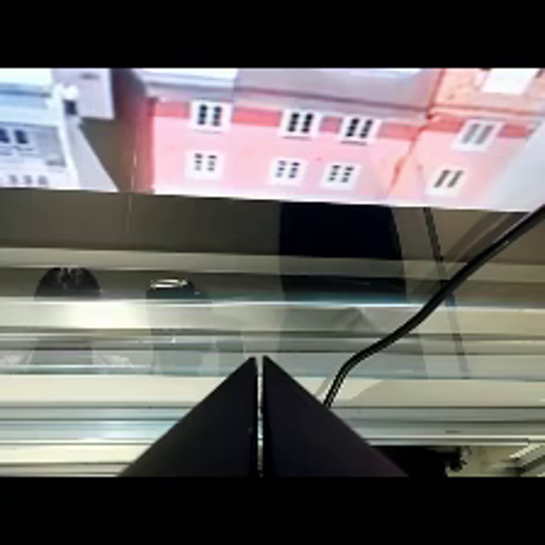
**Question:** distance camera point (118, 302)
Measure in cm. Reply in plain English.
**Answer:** From where the picture was taken, point (118, 302) is about 37.7 centimetres away.

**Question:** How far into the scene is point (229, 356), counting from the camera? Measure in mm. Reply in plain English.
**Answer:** The camera sees point (229, 356) at a depth of 390 millimetres.

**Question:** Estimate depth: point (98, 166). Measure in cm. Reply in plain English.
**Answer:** The range from the camera to point (98, 166) is 21.8 centimetres.

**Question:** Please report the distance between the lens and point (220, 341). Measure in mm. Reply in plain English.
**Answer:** Relative to the camera, point (220, 341) sits at a depth of 396 millimetres.

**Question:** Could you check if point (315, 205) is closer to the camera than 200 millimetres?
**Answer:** No.

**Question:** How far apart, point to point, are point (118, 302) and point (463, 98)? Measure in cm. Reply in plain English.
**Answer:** The direct distance between point (118, 302) and point (463, 98) works out to 25.2 centimetres.

